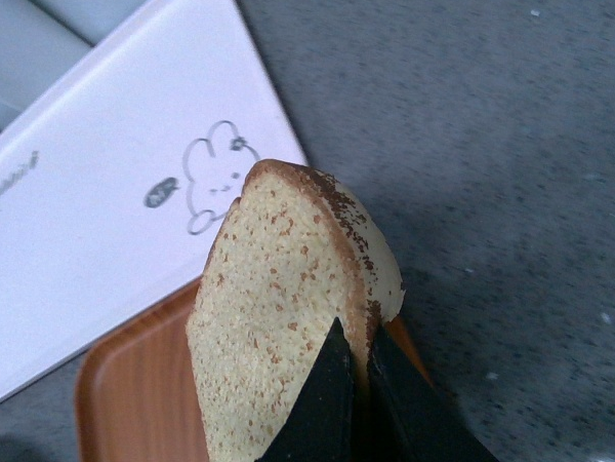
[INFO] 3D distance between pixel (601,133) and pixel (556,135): 2 cm
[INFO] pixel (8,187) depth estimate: 40 cm
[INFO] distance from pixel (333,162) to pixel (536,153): 11 cm
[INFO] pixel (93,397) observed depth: 27 cm
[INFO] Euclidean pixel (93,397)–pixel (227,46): 27 cm
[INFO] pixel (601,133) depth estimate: 18 cm
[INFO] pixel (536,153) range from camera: 19 cm
